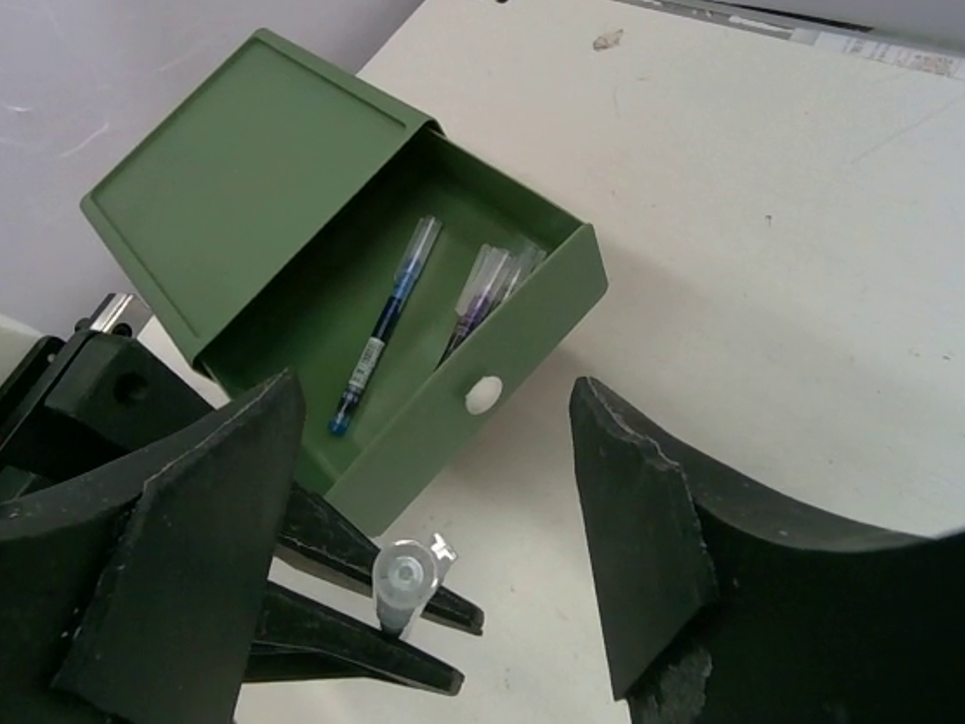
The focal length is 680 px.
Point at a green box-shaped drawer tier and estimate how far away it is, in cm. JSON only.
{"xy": [261, 219], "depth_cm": 38.9}
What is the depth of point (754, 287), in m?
0.488
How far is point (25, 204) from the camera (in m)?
0.658
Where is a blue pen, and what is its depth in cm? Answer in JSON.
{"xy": [426, 230], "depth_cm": 41.5}
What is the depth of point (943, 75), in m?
0.512
